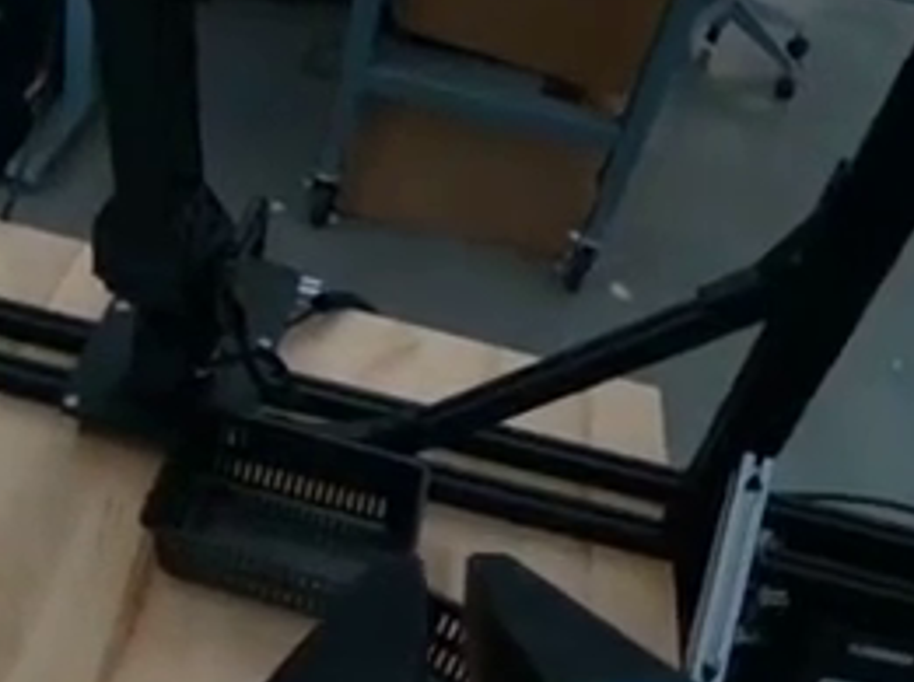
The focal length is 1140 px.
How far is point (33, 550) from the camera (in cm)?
67.9
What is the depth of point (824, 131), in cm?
349.2
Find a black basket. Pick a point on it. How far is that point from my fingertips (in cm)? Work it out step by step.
Where the fingertips would meet: pixel (456, 615), depth ≈ 11.0 cm
Black basket: pixel (285, 505), depth ≈ 73.3 cm
Ahead = object depth - fingertip depth = 73.3 - 11.0 = 62.3 cm
Right of the fingertips ≈ -5.2 cm
Down from the fingertips ≈ 3.8 cm
Straight-line distance = sqrt(ahead^2 + right^2 + down^2) = sqrt(62.3^2 + (-5.2)^2 + 3.8^2) = 62.6 cm
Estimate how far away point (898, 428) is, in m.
2.442
